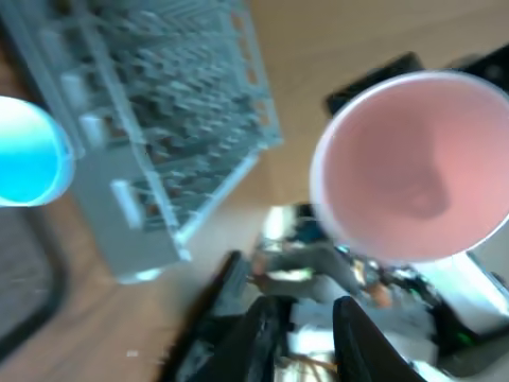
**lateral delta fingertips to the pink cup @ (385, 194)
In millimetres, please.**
39 millimetres to the right.

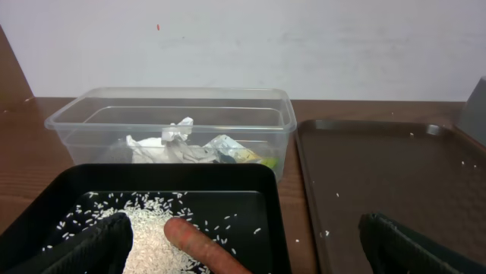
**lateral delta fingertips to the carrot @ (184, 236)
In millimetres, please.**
60 millimetres to the left.

